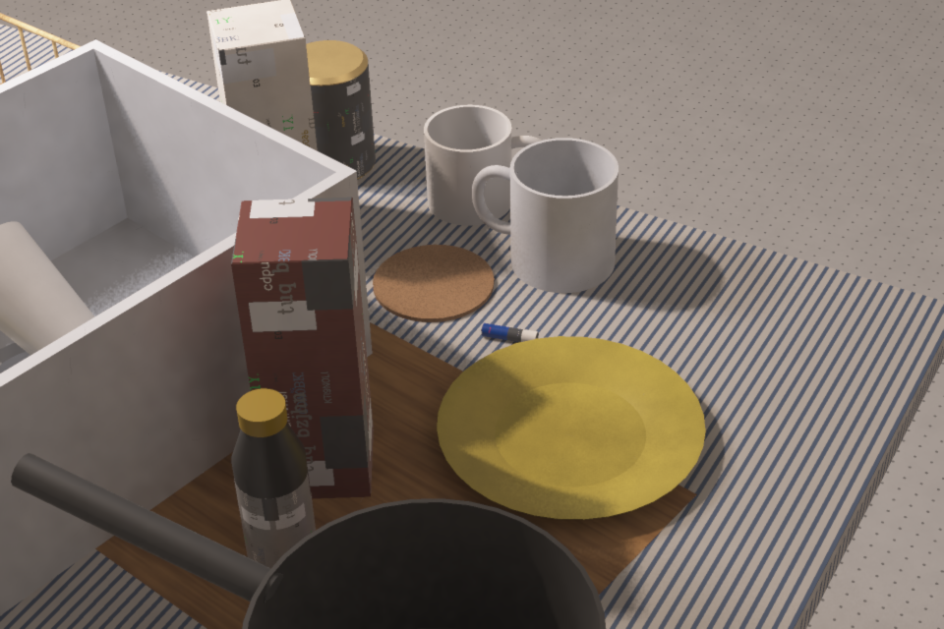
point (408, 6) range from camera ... 356.2 centimeters
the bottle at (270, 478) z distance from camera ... 96.4 centimeters
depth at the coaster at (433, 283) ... 127.4 centimeters
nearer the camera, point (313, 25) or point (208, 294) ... Point (208, 294)
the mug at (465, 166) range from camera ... 130.5 centimeters
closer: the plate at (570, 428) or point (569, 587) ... Point (569, 587)
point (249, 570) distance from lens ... 88.7 centimeters
